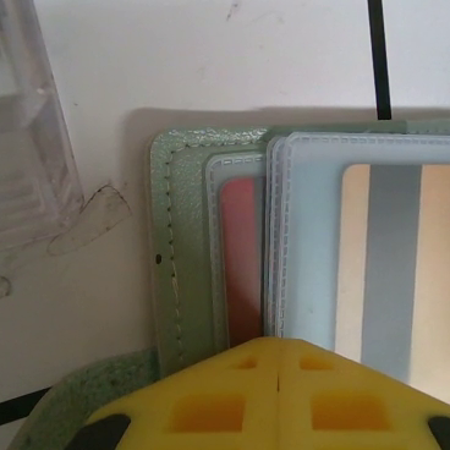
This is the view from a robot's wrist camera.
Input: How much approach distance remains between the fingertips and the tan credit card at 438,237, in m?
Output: Roughly 0.021 metres.
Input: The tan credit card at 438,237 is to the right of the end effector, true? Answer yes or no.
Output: Yes.
